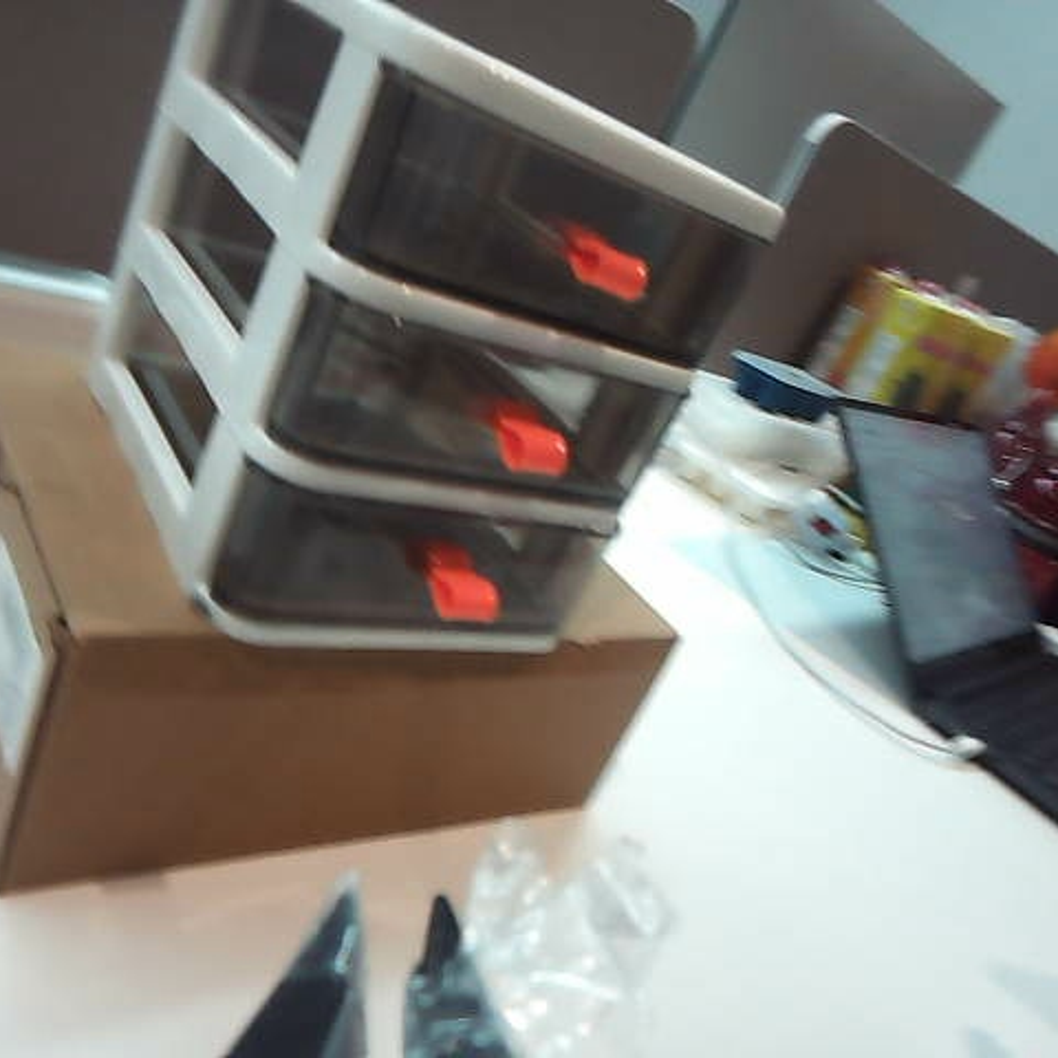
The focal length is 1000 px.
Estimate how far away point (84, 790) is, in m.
0.283
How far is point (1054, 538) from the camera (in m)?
0.929
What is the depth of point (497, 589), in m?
0.326
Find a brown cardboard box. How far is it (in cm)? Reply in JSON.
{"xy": [135, 739], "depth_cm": 28.3}
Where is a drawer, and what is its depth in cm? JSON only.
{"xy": [380, 391], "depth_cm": 26.7}
